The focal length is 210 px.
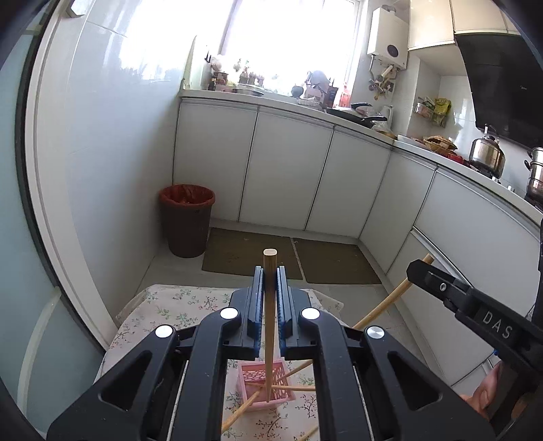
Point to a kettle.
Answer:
[487,152]

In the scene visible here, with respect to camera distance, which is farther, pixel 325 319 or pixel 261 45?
pixel 261 45

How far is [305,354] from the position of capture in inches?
2.66

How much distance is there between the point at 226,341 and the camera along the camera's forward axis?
0.070m

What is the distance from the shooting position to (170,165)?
3.169 ft

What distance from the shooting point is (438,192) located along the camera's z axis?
712 mm

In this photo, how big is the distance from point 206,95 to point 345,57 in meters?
1.308

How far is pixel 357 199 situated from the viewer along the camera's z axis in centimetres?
120.3

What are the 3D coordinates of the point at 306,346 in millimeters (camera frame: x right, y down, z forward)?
(13, 45, 66)

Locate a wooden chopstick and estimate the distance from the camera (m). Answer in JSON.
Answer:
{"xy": [270, 325], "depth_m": 0.131}

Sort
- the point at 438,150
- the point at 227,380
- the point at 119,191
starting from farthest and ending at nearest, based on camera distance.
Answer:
the point at 438,150 > the point at 119,191 > the point at 227,380

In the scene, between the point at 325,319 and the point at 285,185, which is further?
the point at 285,185

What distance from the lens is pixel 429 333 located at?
2.046 feet

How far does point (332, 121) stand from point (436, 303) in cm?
100.4

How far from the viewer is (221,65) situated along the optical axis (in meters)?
1.182

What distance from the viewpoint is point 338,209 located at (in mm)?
1231

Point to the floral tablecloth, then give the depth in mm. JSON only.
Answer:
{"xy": [176, 309], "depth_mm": 429}

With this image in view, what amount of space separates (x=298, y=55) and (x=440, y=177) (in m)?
1.381

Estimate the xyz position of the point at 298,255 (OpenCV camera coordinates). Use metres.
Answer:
(0.154, 0.190, 1.191)

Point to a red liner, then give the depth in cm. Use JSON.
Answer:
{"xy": [188, 195], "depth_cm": 101.2}

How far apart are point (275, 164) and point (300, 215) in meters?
0.347

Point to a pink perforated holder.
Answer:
[263, 385]
